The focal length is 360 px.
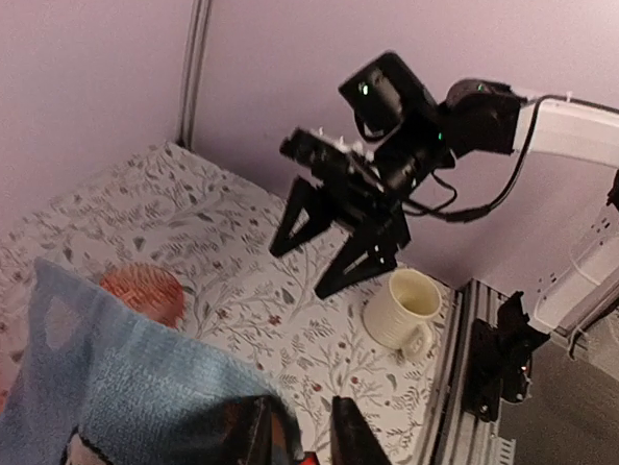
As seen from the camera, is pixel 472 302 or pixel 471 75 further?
pixel 472 302

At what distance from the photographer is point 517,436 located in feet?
1.415

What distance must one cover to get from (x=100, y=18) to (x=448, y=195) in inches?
26.51

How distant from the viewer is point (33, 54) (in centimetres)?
35.3

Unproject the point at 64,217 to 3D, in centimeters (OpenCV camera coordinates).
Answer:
(-41.8, -2.6, 50.7)

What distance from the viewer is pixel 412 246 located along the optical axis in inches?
27.86

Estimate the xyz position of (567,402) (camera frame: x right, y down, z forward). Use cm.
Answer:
(49.1, 32.2, 49.9)

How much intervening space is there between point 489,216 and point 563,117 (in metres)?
0.378

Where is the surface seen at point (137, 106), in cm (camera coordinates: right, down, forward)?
(-34.1, -25.0, 61.8)

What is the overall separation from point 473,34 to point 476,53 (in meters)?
0.031

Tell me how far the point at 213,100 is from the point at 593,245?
0.750m

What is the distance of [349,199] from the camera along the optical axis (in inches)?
11.69

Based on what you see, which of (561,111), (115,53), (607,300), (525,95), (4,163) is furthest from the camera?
(607,300)

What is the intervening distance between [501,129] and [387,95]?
110mm

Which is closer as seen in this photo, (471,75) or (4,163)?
(4,163)

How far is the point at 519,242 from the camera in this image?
2.006ft

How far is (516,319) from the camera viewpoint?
438 millimetres

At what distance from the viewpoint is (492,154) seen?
1.809 ft

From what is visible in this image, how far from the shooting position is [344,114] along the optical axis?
62.8 cm

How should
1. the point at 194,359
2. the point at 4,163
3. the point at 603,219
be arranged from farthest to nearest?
the point at 4,163
the point at 603,219
the point at 194,359

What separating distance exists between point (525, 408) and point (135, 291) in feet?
2.097

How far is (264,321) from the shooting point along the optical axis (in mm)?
488

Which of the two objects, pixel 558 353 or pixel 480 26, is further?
pixel 558 353
